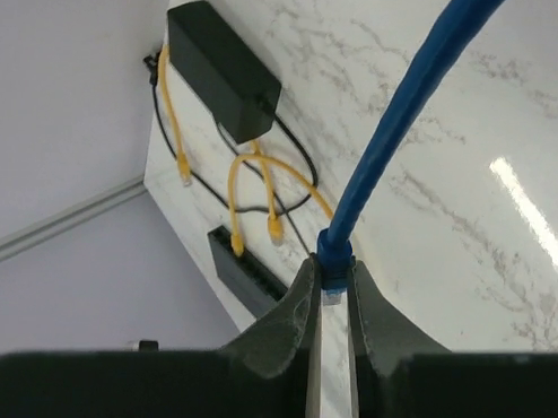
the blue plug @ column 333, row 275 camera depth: 13.9 centimeters
